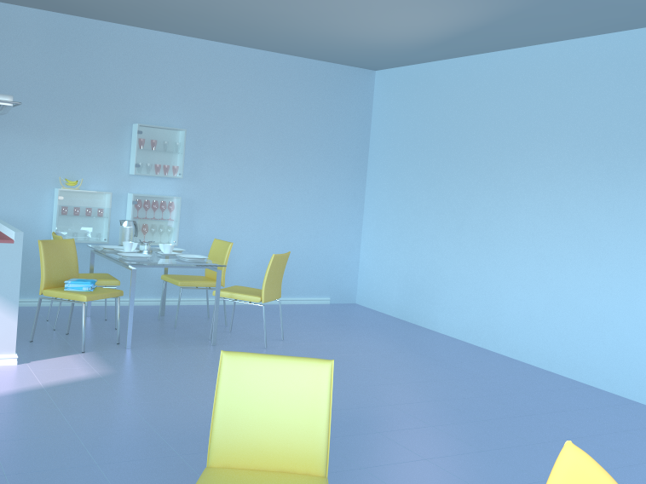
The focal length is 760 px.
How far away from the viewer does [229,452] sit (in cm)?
225

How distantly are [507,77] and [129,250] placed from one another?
3372 millimetres

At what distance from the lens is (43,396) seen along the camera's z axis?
3.99 metres

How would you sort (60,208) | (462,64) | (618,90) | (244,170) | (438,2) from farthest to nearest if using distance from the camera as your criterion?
(244,170), (462,64), (60,208), (618,90), (438,2)

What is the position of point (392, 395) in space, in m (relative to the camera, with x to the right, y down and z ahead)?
(0.42, 0.93, 4.58)

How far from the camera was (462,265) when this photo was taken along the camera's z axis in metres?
6.58

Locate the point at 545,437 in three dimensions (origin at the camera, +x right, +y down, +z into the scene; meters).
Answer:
(1.17, 1.03, 4.02)

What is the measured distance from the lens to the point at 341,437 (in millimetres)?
3741

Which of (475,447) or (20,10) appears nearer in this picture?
(475,447)

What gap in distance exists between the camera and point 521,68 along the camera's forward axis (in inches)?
242

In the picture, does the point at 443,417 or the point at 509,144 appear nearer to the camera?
the point at 443,417

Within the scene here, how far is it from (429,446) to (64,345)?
2709 mm

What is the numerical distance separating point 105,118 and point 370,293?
3186 mm

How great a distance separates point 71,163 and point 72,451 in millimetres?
3774

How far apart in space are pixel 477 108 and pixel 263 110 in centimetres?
212

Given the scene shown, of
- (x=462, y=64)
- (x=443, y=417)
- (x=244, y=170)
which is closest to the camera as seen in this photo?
(x=443, y=417)

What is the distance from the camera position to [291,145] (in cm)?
758

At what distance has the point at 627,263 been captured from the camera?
16.5ft

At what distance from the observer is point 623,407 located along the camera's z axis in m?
4.76

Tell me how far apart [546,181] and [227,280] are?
10.6 ft

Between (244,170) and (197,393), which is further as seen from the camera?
(244,170)

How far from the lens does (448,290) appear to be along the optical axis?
22.1 feet

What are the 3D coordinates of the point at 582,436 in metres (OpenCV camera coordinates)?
(1.39, 1.04, 4.09)
